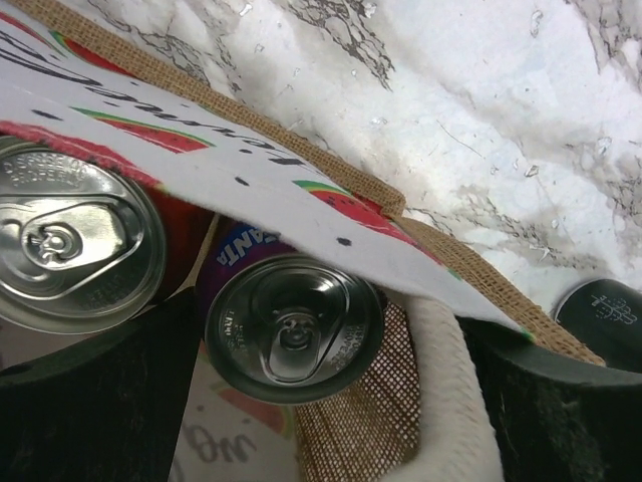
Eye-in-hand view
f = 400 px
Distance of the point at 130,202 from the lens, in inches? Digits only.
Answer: 3.9
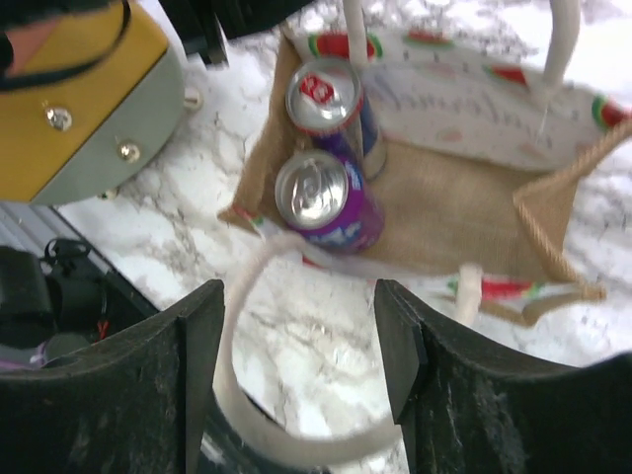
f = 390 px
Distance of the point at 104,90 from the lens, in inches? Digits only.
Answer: 13.6
